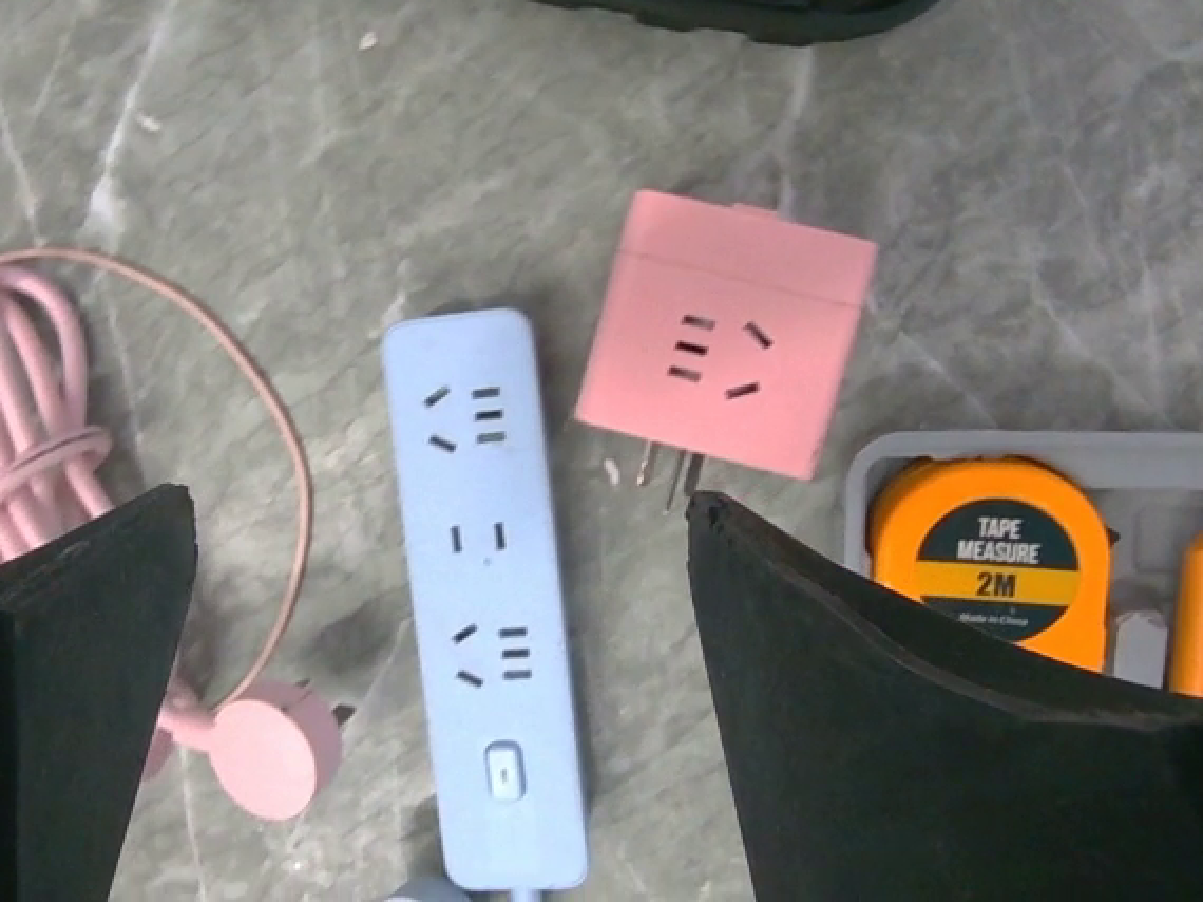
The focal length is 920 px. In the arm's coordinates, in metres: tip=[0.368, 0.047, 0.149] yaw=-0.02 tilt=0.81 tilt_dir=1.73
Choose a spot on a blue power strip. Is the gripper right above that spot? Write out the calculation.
Blue power strip: pixel (459, 358)
Spot straight below the gripper: (527, 427)
Offset right in the image: about -0.020 m
Offset up in the image: about 0.020 m
Image right, in the arm's axes = (cos(yaw), sin(yaw)) = (cos(-0.02), sin(-0.02)) = (1.000, -0.020)
Image up, in the arm's axes = (-sin(yaw), cos(yaw)) = (0.020, 1.000)
Move = offset right * image right + offset up * image up = -0.020 * (1.000, -0.020) + 0.020 * (0.020, 1.000) = (-0.020, 0.020) m
Goal = tip + move = (0.368, 0.047) + (-0.020, 0.020) = (0.348, 0.067) m
Length of the move = sqrt((-0.020)^2 + 0.020^2) = 0.028 m
Lined up (within 0.02 m)? 0.028 >= 0.02, so no
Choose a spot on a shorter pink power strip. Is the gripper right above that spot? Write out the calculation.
Shorter pink power strip: pixel (737, 284)
Spot straight below the gripper: (527, 427)
Offset right in the image: about 0.054 m
Offset up in the image: about 0.038 m
Image right, in the arm's axes = (cos(yaw), sin(yaw)) = (cos(-0.02), sin(-0.02)) = (1.000, -0.020)
Image up, in the arm's axes = (-sin(yaw), cos(yaw)) = (0.020, 1.000)
Move = offset right * image right + offset up * image up = 0.054 * (1.000, -0.020) + 0.038 * (0.020, 1.000) = (0.055, 0.037) m
Goal = tip + move = (0.368, 0.047) + (0.055, 0.037) = (0.423, 0.084) m
Length of the move = sqrt(0.055^2 + 0.037^2) = 0.066 m
Lined up (within 0.02 m)? 0.066 >= 0.02, so no
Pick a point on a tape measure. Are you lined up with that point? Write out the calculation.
Tape measure: pixel (986, 531)
Spot straight below the gripper: (527, 427)
Offset right in the image: about 0.124 m
Offset up in the image: about -0.027 m
Image right, in the arm's axes = (cos(yaw), sin(yaw)) = (cos(-0.02), sin(-0.02)) = (1.000, -0.020)
Image up, in the arm's axes = (-sin(yaw), cos(yaw)) = (0.020, 1.000)
Move = offset right * image right + offset up * image up = 0.124 * (1.000, -0.020) + (-0.027) * (0.020, 1.000) = (0.123, -0.029) m
Goal = tip + move = (0.368, 0.047) + (0.123, -0.029) = (0.491, 0.018) m
Length of the move = sqrt(0.123^2 + (-0.029)^2) = 0.126 m
Lined up (within 0.02 m)? 0.126 >= 0.02, so no
